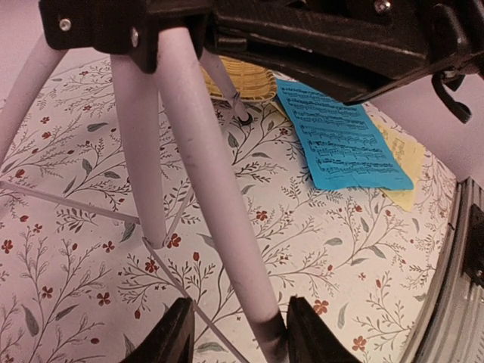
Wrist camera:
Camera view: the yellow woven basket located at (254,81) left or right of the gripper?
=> right
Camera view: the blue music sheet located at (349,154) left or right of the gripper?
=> right
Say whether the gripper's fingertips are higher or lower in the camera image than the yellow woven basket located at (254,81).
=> lower
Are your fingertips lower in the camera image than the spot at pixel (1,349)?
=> no
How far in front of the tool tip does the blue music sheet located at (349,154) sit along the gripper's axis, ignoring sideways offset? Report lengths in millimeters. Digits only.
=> 309
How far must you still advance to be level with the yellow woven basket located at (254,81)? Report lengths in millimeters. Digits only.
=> 418
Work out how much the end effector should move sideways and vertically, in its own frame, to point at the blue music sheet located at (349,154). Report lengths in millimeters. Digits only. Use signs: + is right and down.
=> [175, 47]
